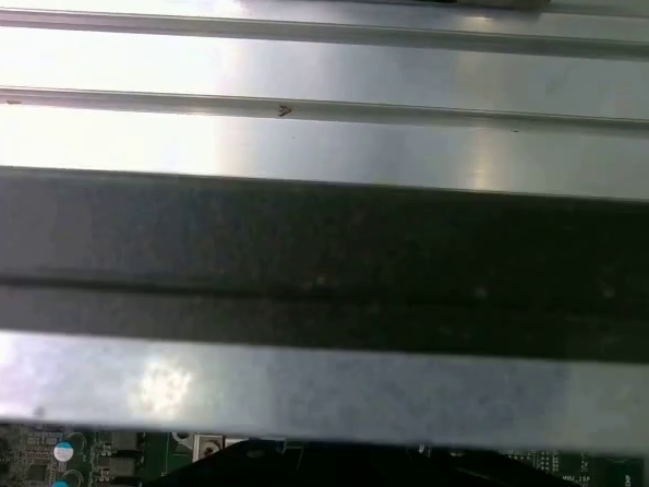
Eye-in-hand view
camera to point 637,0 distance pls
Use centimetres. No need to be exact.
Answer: 22 centimetres
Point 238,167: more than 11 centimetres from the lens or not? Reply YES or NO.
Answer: YES
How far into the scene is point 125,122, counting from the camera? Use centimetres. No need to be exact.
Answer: 21 centimetres
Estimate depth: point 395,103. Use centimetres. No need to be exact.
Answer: 21 centimetres
